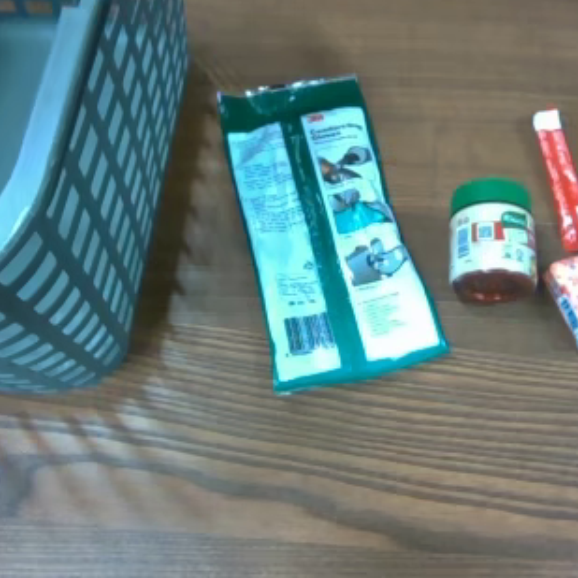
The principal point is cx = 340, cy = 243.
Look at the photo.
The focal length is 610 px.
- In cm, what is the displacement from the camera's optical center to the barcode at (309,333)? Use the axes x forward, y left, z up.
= (47.3, 2.2, -7.1)
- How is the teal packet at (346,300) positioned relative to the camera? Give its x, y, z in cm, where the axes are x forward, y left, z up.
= (48.7, -0.7, -4.6)
